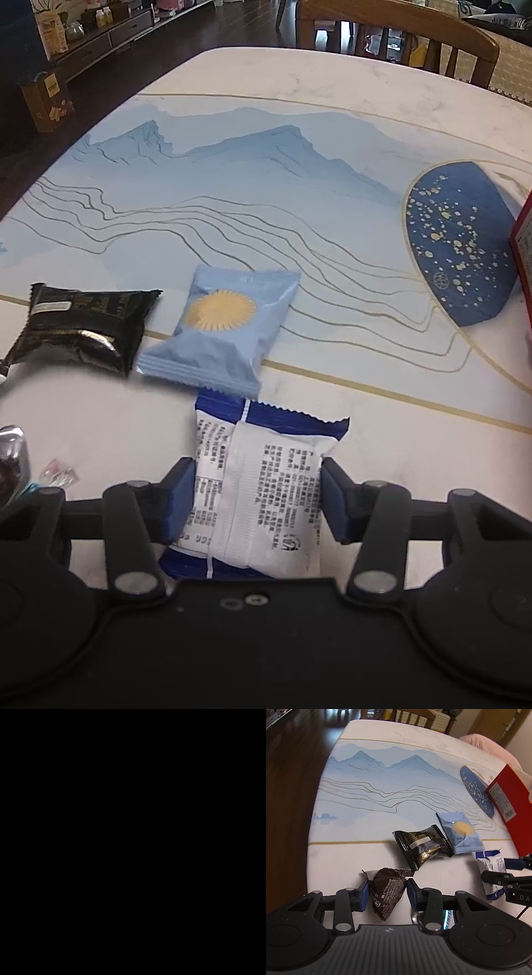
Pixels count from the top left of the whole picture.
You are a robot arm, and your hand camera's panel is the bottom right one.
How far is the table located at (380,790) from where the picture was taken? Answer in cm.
The table located at (380,790) sits about 24.9 centimeters away.
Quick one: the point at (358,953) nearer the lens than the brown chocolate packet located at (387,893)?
yes
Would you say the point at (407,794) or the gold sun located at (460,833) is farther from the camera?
Looks like the point at (407,794).
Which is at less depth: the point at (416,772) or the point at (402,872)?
That would be the point at (402,872).
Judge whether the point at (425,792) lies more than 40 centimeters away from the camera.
no
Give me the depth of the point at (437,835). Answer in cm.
It's 20.8 centimeters away.
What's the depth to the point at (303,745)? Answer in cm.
134.8 centimeters from the camera.
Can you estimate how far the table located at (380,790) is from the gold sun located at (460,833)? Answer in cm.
approx 14.8 centimeters
